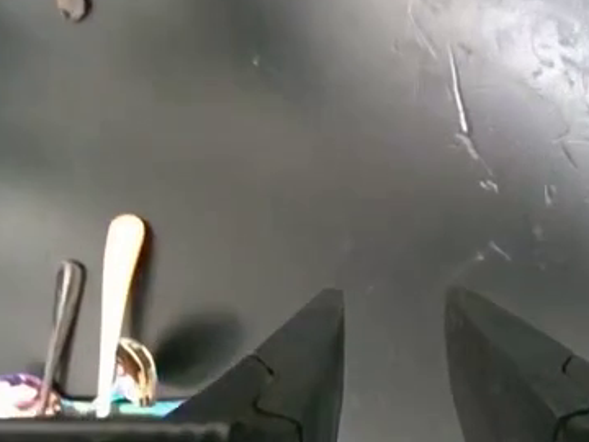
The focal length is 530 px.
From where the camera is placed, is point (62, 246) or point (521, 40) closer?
point (521, 40)

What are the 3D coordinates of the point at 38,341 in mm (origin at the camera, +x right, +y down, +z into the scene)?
(-147, 70, 319)

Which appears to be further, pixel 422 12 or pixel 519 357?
pixel 422 12

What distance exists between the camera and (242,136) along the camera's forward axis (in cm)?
25.7

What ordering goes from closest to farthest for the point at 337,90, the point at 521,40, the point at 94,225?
the point at 521,40 < the point at 337,90 < the point at 94,225

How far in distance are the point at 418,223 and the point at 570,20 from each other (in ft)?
0.32

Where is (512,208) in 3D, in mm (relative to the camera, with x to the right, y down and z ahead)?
(88, -5, 205)

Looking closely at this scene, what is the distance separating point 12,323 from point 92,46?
168 mm

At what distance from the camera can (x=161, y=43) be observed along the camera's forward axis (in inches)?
10.83

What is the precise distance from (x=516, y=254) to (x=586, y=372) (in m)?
0.15

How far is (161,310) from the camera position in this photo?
28.2 centimetres

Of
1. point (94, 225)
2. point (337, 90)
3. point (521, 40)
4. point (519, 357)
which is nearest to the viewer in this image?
point (519, 357)

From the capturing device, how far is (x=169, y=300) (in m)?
0.28

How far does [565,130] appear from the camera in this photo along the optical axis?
0.642 ft

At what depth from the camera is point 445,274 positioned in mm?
218

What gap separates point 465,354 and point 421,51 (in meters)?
0.16

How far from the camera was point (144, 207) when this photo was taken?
28.4 centimetres

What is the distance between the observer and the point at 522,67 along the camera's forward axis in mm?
202

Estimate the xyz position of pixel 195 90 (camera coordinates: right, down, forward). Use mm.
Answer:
(-48, -65, 268)

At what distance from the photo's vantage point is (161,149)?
0.911 feet

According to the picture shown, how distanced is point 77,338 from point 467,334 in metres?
0.27

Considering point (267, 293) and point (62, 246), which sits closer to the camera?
point (267, 293)

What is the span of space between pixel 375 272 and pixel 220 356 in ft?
0.30
